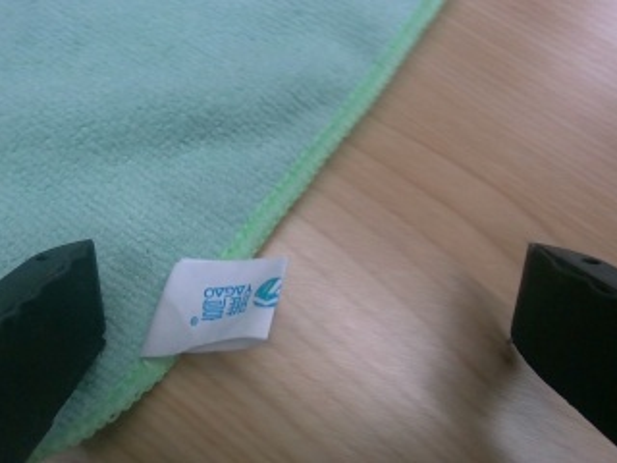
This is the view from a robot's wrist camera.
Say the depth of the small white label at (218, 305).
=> 96 mm.
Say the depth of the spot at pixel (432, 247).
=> 111 mm.
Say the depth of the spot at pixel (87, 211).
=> 102 mm.
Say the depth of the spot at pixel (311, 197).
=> 112 mm.
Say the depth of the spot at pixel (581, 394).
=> 75 mm.
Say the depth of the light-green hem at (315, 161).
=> 117 mm.
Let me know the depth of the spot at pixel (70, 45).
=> 121 mm.
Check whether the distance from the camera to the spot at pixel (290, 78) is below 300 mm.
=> Yes.
